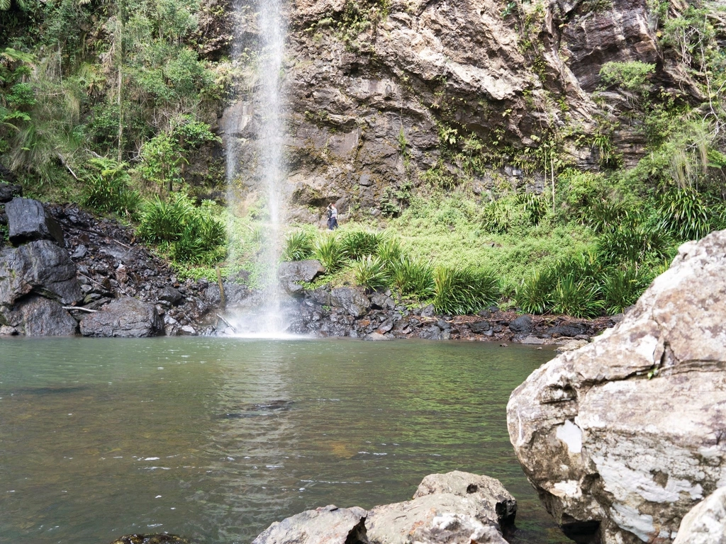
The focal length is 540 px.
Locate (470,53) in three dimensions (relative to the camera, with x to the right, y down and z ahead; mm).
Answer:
(4480, -9122, 22344)

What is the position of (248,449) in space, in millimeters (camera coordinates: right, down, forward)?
(-902, 1399, 4219)

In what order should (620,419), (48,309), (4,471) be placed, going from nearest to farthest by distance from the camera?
1. (620,419)
2. (4,471)
3. (48,309)

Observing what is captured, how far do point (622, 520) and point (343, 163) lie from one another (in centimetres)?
2195

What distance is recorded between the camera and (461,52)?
882 inches

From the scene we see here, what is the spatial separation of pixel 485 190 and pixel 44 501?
21.7 meters

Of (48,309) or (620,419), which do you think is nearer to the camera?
(620,419)

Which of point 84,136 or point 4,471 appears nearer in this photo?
point 4,471

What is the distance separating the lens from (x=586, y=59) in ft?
71.5

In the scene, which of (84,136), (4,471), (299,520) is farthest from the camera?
(84,136)

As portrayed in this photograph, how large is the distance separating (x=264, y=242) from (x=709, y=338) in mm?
17346

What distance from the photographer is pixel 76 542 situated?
107 inches

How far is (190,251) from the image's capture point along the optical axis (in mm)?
17016

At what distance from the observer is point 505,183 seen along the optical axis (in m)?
23.0

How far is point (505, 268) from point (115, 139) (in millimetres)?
16177

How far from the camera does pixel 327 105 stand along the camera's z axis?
76.5 feet

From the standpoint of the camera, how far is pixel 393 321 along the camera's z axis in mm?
14906

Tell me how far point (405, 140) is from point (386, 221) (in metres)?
3.79

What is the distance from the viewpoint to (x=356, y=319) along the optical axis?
1503cm

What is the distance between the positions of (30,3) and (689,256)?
2476 centimetres

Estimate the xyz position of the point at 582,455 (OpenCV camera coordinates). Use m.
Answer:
(0.98, 0.82, 2.40)

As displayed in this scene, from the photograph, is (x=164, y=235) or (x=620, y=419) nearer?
(x=620, y=419)

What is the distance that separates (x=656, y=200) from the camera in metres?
18.7
